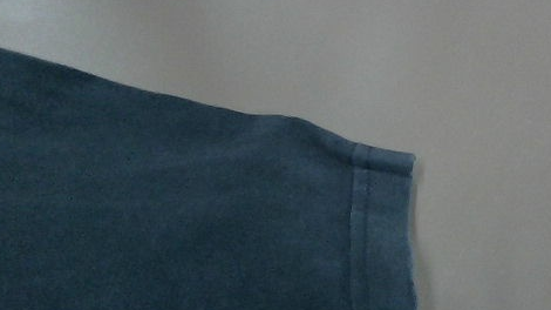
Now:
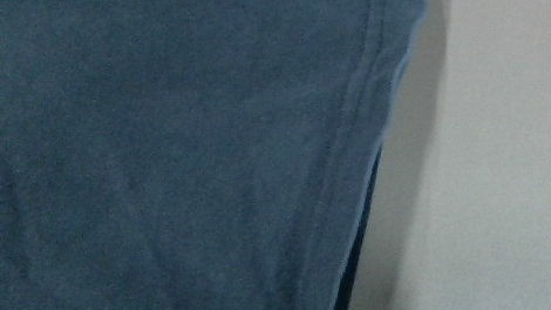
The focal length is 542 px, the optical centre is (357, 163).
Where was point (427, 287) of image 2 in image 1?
out of view
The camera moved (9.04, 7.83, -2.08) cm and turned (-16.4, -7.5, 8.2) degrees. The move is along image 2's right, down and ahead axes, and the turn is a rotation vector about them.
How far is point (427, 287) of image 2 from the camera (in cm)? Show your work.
In image 1: out of view, so can't triangulate
Depth ≈ 17.7 cm
